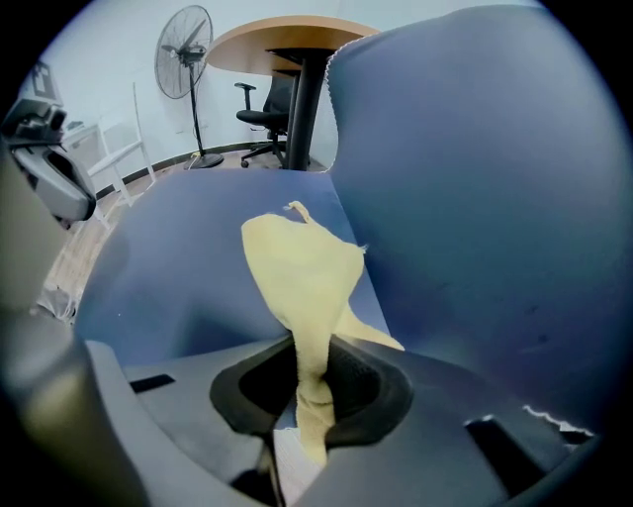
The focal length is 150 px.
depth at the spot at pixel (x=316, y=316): 10.1 cm.
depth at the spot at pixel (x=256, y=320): 10.5 cm.
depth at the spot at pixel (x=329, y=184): 24.7 cm.
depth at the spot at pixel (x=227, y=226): 15.4 cm.
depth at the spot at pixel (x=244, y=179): 21.8 cm.
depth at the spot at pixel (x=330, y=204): 21.0 cm.
